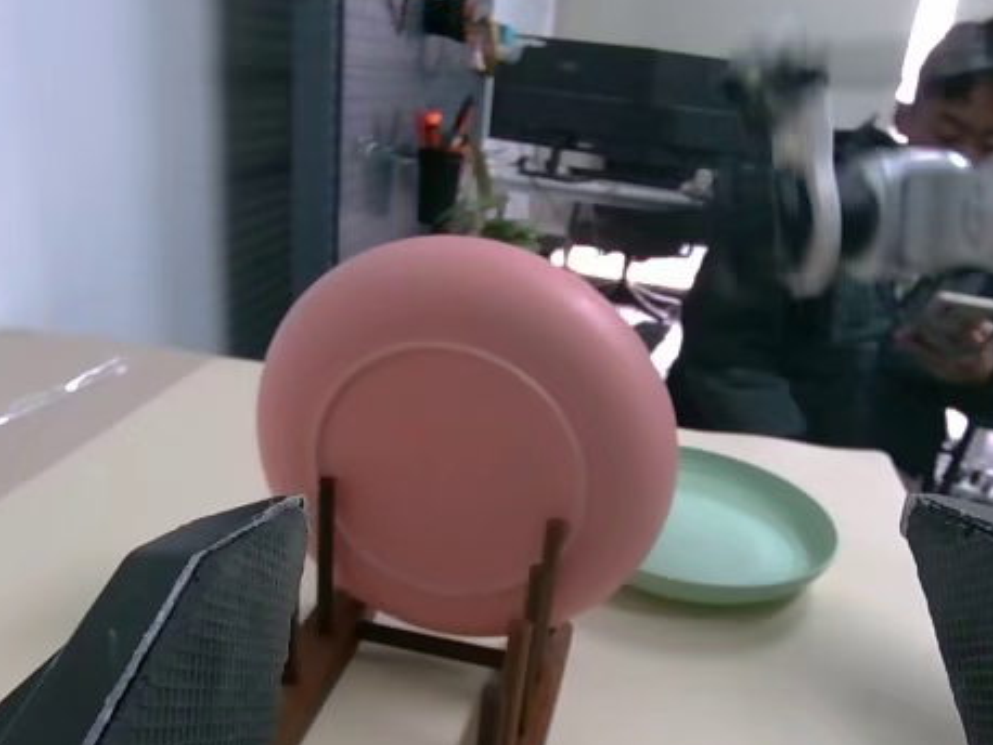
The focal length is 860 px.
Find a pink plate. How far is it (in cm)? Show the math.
Pixel: (473, 397)
Edges: (347, 260), (590, 605)
Span in pixels = √((590 − 347)² + (605 − 260)²) = 422 px
True span ≈ 17.9 cm
Depth = focal length × true span / span in pixels = 860 × 17.9 / 422 = 36.5 cm
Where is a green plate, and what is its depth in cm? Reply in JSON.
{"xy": [749, 538], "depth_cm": 56.6}
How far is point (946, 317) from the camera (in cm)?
104.8
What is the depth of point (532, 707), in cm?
36.2
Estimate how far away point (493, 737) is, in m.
0.266
